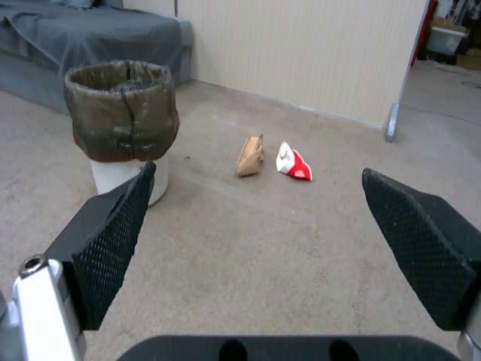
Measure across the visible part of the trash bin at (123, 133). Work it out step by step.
Physical size ≈ 25.4 cm
Endpoints: (74, 140), (178, 126)
Size in pixels = √((178 − 74)² + (140 − 126)²) = 105 px
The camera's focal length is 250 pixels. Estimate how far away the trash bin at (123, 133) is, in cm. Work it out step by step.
Depth = focal length × physical size ÷ size in pixels = 250 × 25.4 ÷ 105 = 60.5 cm
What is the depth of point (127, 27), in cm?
107.2
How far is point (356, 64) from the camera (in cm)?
126.8
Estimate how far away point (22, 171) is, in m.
0.766
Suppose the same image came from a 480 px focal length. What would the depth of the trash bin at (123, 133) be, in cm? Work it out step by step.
Depth = focal length × physical size ÷ size in pixels = 480 × 25.4 ÷ 105 = 116.1 cm
